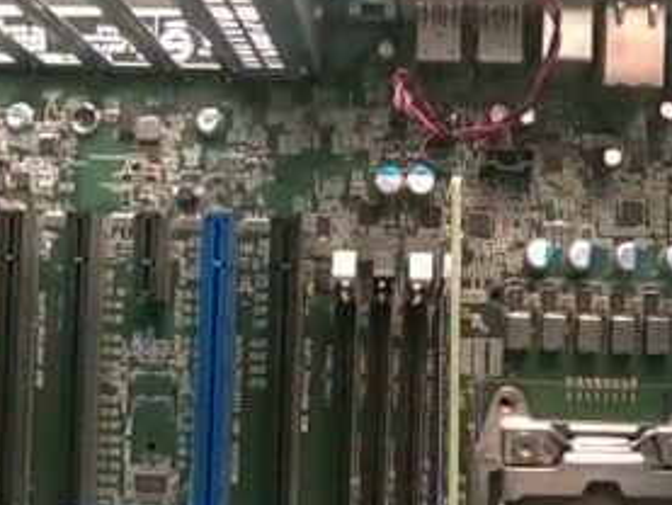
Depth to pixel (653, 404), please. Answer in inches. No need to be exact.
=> 11 inches
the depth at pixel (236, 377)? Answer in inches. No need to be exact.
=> 11 inches
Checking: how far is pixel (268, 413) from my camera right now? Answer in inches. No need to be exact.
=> 11 inches
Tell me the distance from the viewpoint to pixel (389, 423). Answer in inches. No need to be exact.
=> 11 inches
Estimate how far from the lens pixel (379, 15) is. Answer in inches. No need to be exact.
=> 11 inches
